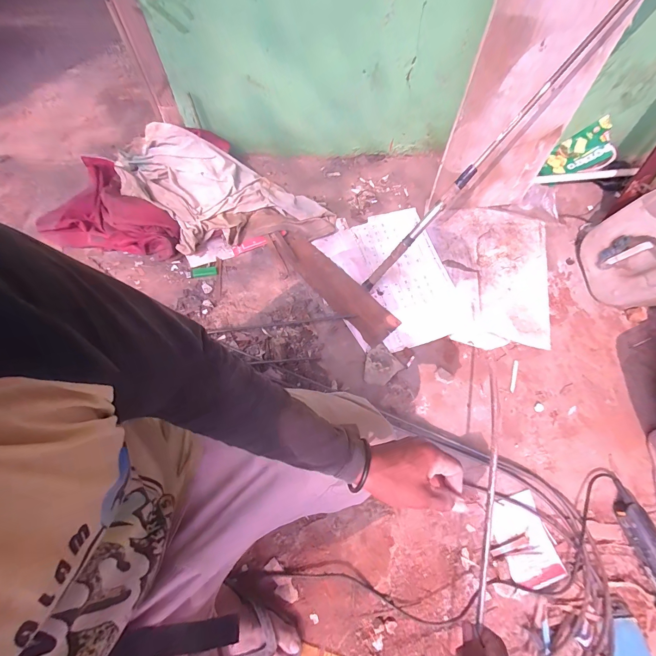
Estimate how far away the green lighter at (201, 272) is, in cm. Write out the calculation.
Opposite edges: (189, 273), (218, 270)
Real span ≈ 7.9 cm
Span in pixels = √((218 - 189)² + (273 - 270)²) = 29 px
Focal length ≈ 320 px
Depth = focal length × real span / span in pixels = 320 × 7.9 / 29 = 87.2 cm
